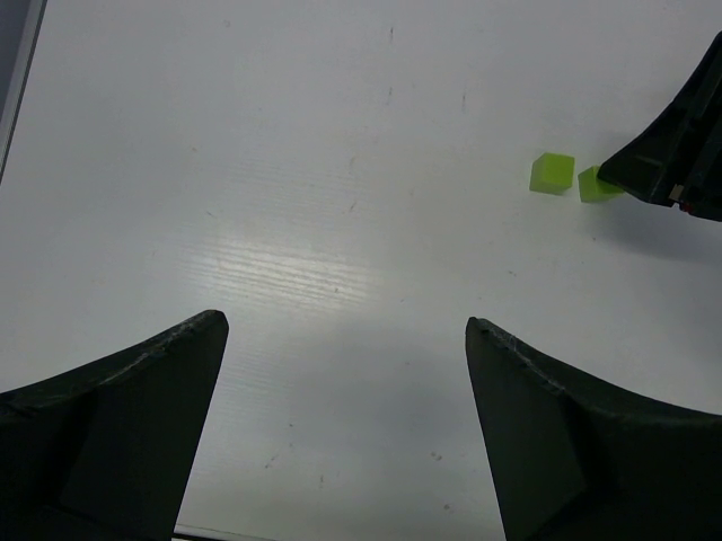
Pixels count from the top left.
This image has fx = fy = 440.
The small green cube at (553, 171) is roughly 3.3 cm across.
